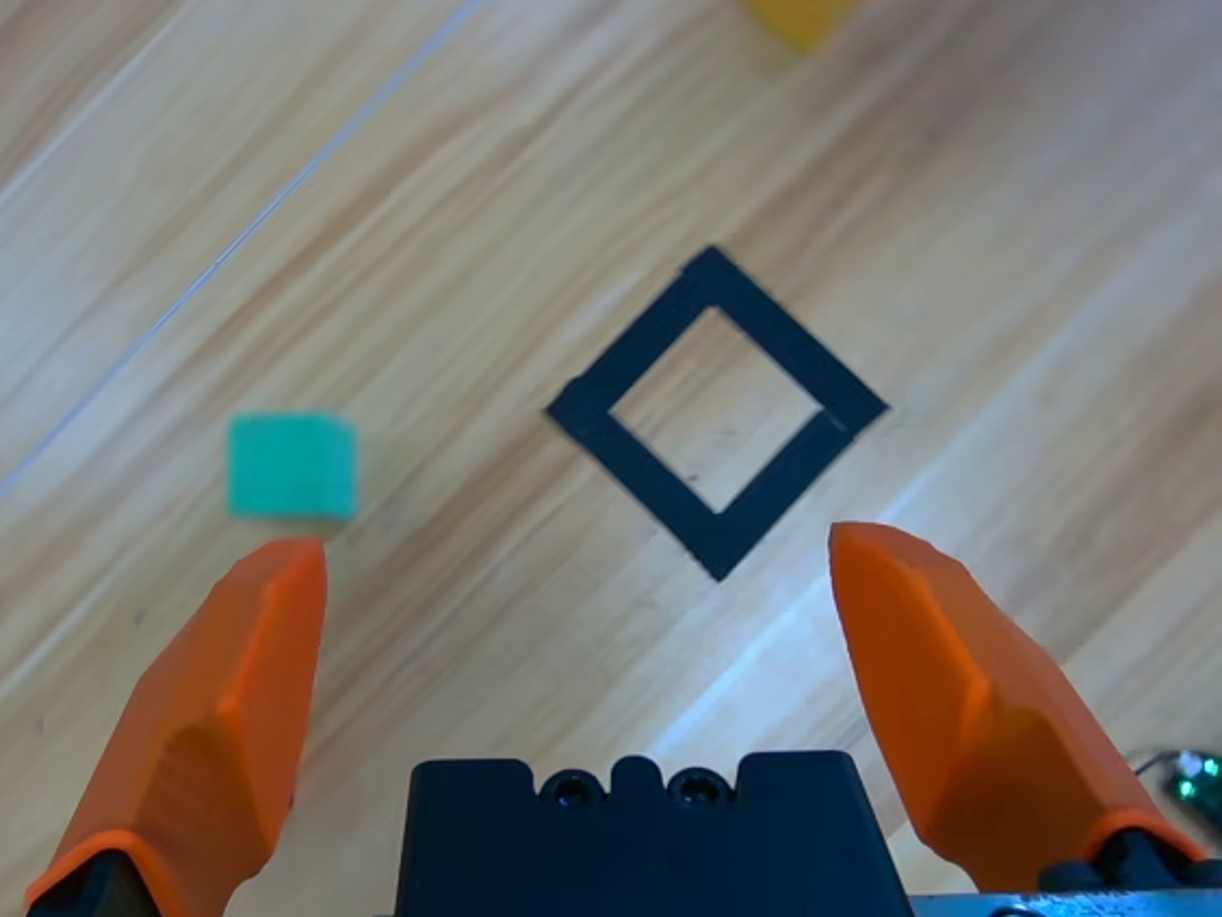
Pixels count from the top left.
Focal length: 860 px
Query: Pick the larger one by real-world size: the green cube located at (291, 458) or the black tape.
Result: black tape
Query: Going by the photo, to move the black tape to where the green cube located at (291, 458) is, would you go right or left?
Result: left
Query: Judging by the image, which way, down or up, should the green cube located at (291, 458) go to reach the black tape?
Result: up
